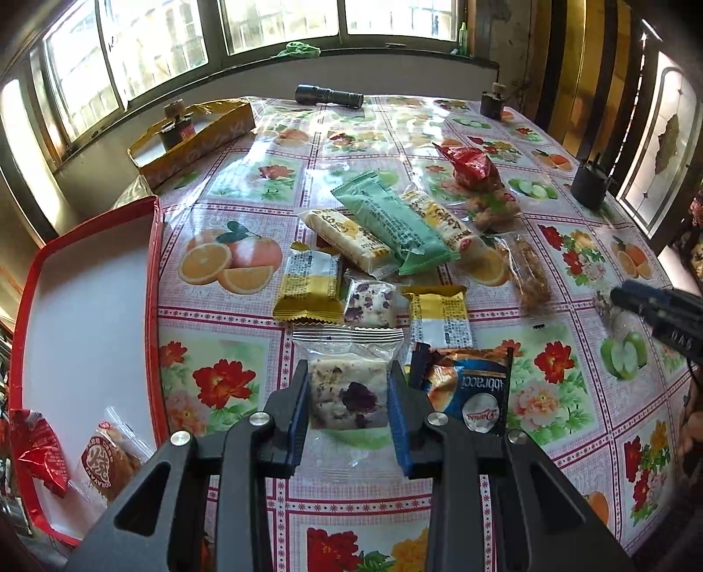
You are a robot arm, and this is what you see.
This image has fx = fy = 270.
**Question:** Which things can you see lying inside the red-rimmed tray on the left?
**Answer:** A red packet and a clear-wrapped brown snack

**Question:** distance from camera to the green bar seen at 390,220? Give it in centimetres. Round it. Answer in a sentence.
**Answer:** The camera is separated from the green bar seen at 390,220 by 21 centimetres.

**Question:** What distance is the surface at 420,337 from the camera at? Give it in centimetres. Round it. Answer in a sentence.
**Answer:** In this image, the depth of the surface at 420,337 is roughly 17 centimetres.

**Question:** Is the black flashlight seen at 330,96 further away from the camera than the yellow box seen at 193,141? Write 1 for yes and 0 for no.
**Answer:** 1

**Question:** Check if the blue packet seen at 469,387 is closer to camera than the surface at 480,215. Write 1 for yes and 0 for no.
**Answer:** 1

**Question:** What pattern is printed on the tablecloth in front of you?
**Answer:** Flowers and fruit in squares

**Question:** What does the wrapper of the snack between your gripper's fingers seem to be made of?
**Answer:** Clear plastic

